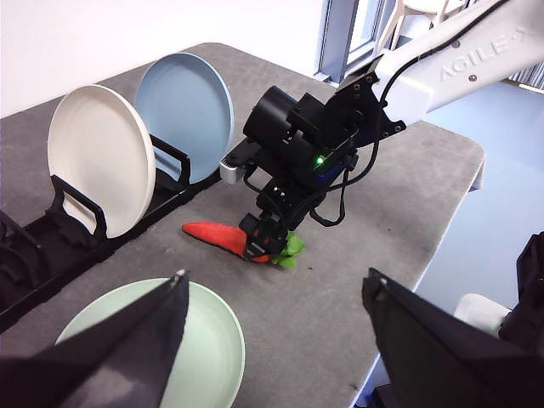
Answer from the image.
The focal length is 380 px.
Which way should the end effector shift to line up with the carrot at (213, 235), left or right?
The answer is left.
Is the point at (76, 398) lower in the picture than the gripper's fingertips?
Yes.
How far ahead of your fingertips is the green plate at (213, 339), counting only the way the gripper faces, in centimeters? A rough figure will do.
Around 24 cm to go.
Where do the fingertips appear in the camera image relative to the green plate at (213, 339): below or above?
The fingertips appear above the green plate at (213, 339) in the camera image.
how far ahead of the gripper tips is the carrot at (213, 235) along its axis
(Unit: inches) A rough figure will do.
Approximately 15 in.
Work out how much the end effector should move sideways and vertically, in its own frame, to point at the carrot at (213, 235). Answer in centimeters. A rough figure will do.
It's 9 cm left and 16 cm down in the gripper's frame.
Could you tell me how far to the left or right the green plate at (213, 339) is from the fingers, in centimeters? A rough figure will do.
Looks like 7 cm left.
